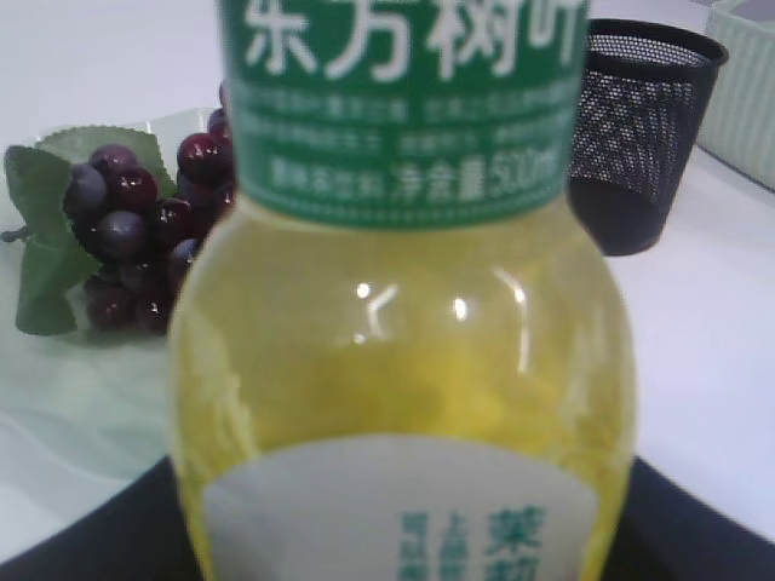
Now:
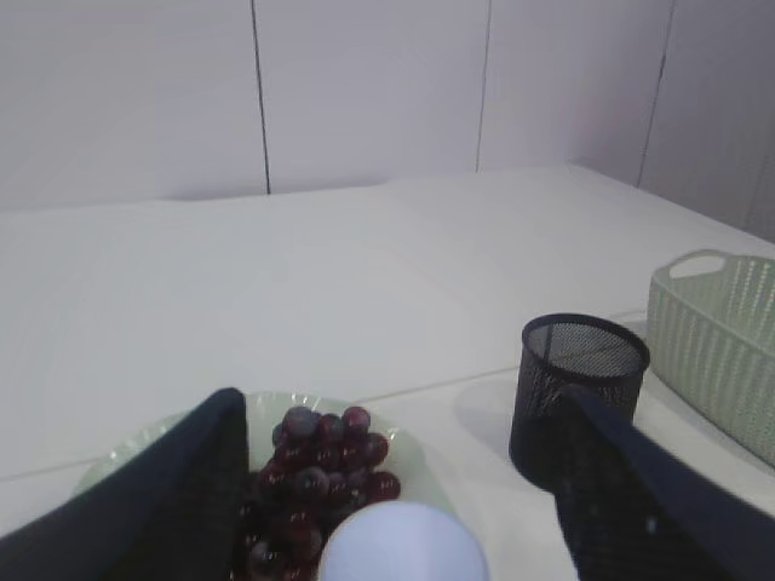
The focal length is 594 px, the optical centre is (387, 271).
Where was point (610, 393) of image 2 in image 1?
[674, 88]
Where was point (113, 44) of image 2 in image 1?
out of view
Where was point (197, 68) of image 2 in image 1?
out of view
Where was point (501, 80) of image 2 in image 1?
out of view
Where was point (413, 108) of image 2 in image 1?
out of view
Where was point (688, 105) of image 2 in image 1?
out of view
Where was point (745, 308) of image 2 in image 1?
out of view
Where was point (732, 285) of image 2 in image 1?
out of view
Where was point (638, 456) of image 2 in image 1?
on the gripper
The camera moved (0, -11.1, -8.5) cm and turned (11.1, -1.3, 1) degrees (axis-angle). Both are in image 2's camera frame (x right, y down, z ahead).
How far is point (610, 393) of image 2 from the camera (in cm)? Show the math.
Match in image 1: (674, 88)
Lens distortion: small
With the camera's turn undone = (674, 88) rotated by (-11.1, 1.3, -1) degrees = (677, 202)
Shift in y = 202 - 393 = -191 px
Pixels from centre = 202 - 271 = -69 px
Depth = (focal length * move down - pixels from centre * move ahead) / shift = (594 * (-11.1) - (-69) * (-8.5)) / (-191) = (-6593.4 - 586.5) / (-191) = -7179.9 / (-191) = 37.6 cm
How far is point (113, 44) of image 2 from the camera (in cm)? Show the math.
Match in image 1: out of view, so can't triangulate
Estimated depth ≈ 81.9 cm
